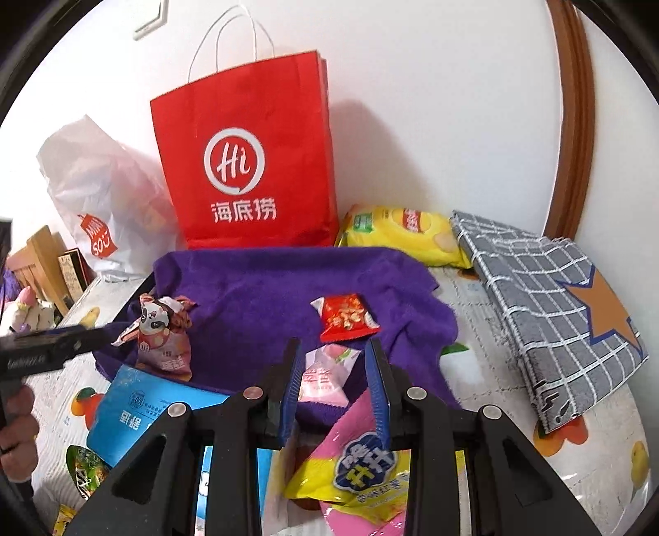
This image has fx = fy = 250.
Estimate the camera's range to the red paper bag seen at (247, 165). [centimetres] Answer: 26.0
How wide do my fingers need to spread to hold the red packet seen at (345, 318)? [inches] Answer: 1.8
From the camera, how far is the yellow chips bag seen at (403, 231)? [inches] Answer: 13.0
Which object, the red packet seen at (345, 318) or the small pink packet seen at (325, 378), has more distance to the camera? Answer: red packet
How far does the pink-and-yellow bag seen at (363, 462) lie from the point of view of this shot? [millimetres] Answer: 104
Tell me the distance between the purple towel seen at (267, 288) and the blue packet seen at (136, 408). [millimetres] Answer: 210
